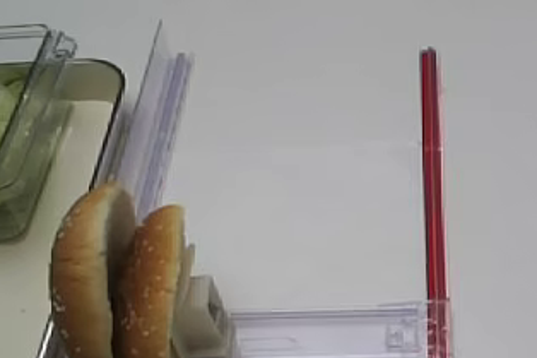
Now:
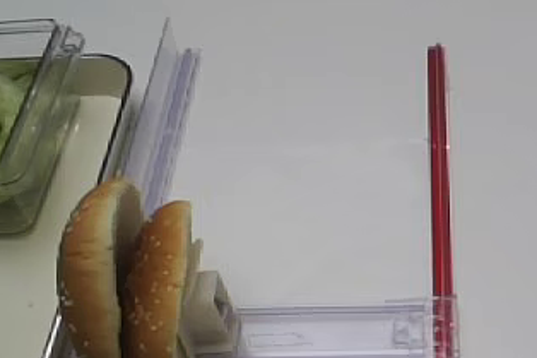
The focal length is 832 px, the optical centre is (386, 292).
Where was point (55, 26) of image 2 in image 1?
[47, 31]
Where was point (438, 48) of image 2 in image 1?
[431, 52]
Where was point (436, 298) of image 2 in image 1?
[430, 302]
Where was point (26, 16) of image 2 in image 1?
[18, 21]
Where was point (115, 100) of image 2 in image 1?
[108, 104]
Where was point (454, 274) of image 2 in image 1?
[447, 278]
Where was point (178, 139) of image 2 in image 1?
[171, 144]
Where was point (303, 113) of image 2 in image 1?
[296, 117]
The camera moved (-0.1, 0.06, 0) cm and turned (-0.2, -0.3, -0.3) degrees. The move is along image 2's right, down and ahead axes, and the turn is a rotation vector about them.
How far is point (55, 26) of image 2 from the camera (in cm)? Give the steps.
Match in image 1: (47, 31)
Lens distortion: small
Corrected for the turn = (47, 31) rotated by (0.2, 0.3, 0.3) degrees = (53, 27)
Disparity in x = 53 − 55 = -2 px, too small to triangulate
Estimated depth ≈ 50.2 cm
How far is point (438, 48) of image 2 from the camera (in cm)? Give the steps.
Match in image 1: (431, 52)
Lens distortion: small
Corrected for the turn = (431, 52) rotated by (0.2, 0.3, 0.3) degrees = (437, 49)
Disparity in x = 437 − 438 = -1 px, too small to triangulate
Estimated depth ≈ 55.1 cm
